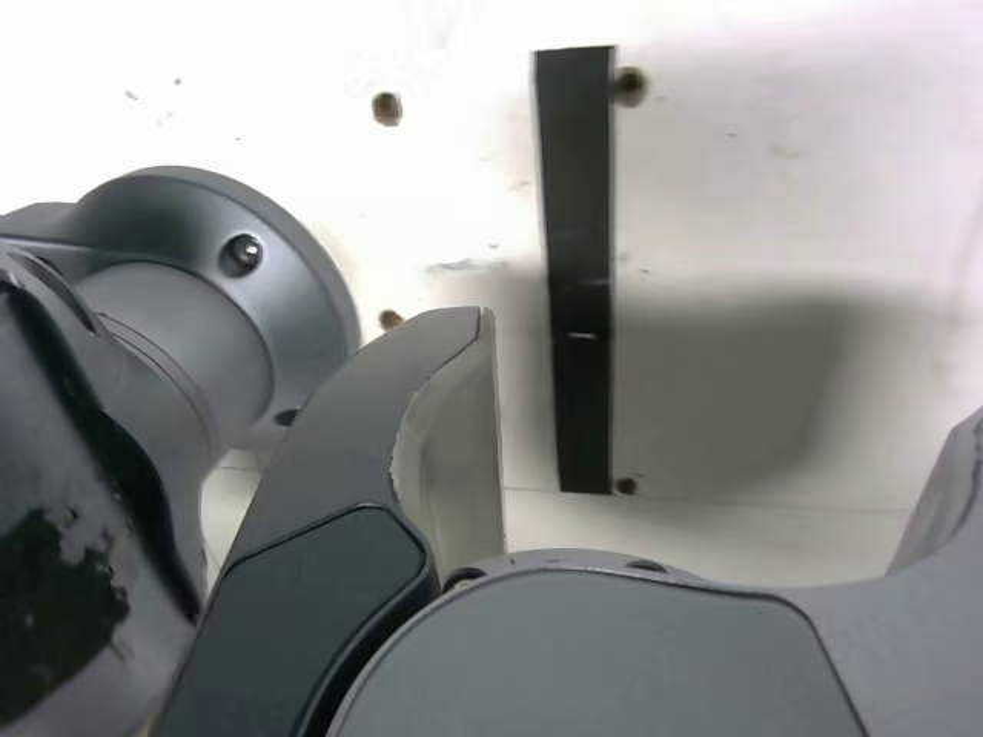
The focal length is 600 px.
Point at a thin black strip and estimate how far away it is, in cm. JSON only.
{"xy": [572, 76], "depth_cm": 14.9}
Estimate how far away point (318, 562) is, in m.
0.068
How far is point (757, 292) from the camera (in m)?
0.171
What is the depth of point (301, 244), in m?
0.180
